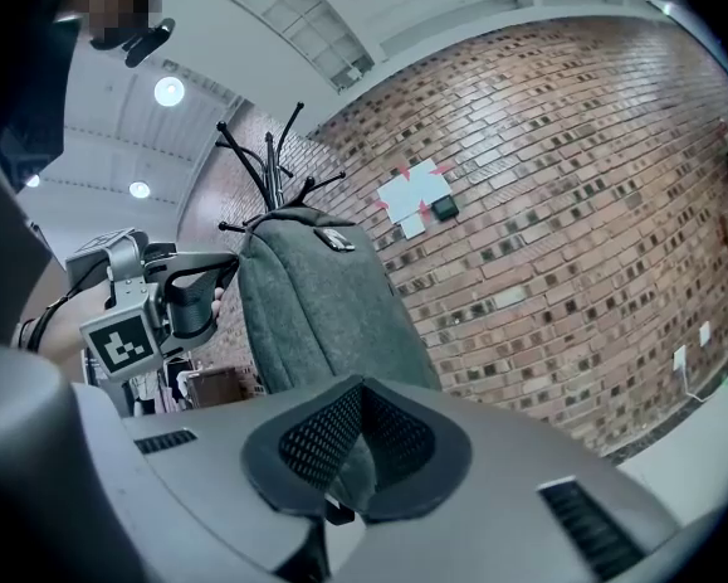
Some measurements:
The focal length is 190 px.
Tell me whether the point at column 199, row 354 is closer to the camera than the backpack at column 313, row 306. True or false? false
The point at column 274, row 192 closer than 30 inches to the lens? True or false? true
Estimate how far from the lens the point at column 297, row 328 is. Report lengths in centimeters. 19.0
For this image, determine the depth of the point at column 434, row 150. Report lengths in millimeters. 747
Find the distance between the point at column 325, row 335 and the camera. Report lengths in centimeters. 19.5
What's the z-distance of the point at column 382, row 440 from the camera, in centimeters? 8.4
